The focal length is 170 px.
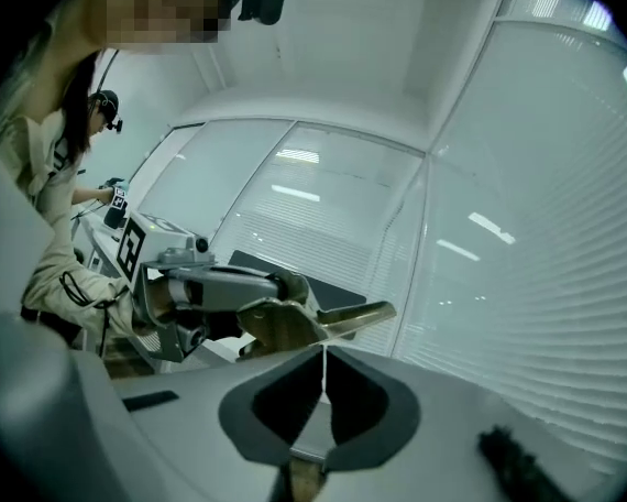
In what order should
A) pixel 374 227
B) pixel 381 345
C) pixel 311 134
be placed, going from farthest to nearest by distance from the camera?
pixel 311 134 → pixel 374 227 → pixel 381 345

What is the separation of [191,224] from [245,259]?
0.542m

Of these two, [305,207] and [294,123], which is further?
[294,123]

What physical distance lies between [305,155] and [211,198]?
71.6cm

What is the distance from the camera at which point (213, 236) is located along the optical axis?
946 millimetres

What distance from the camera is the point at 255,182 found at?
41.65 inches

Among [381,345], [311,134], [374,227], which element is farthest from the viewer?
[311,134]

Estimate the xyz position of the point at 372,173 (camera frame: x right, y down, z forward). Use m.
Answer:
(0.389, -0.528, 1.030)

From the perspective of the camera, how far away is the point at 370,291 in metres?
0.790

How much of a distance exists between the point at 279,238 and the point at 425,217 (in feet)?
2.830

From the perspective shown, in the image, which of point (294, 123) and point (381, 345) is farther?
point (294, 123)

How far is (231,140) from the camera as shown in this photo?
1265 mm

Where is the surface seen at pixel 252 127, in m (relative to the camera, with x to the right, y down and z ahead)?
(-0.568, -1.131, 1.304)

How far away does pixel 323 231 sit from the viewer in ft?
2.970

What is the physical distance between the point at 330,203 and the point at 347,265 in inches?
15.32

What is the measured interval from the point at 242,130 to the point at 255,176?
686mm

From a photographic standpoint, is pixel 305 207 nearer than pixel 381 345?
No

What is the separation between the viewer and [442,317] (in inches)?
22.12

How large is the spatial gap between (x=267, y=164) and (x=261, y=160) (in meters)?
0.073

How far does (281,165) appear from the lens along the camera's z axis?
1.092 m

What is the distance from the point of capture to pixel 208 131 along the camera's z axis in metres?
1.389

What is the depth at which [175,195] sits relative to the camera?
112.1 cm

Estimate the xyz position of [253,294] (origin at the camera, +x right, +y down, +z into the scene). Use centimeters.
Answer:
(-5.2, 3.7, 13.6)
